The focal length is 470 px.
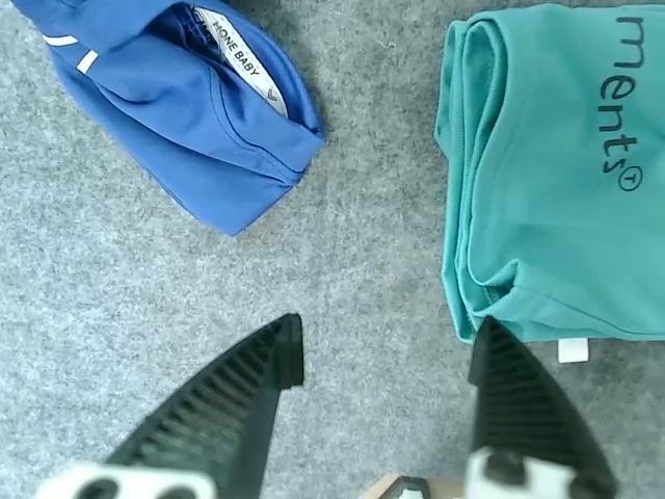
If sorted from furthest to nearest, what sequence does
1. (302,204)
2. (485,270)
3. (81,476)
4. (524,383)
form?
(302,204) > (485,270) > (524,383) > (81,476)

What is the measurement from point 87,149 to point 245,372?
15.9 centimetres

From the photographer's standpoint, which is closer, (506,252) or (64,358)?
(506,252)

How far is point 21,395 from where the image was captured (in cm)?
24.1

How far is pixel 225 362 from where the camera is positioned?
0.106 metres

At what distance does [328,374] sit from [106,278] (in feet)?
0.382

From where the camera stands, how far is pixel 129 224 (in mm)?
219

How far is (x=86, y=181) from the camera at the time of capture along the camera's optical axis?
0.708 feet

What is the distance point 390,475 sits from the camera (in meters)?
0.241

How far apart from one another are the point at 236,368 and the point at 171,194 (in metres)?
0.116

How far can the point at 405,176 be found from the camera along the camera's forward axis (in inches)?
8.20

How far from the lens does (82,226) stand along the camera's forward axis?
0.220 metres

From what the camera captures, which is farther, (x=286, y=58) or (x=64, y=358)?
(x=64, y=358)

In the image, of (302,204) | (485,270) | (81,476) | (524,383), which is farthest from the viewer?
(302,204)

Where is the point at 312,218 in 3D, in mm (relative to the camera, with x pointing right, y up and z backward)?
(-8, 15, -214)

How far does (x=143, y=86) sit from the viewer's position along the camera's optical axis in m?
0.178

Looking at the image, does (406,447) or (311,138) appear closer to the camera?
(311,138)

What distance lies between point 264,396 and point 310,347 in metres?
0.127

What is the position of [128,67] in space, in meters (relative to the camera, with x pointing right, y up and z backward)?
(-0.074, 0.068, -0.175)

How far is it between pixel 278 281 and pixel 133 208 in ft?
0.245

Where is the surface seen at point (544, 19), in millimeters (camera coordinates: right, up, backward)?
(74, 80, -162)

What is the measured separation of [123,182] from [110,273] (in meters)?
0.044

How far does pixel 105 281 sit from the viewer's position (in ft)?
0.739
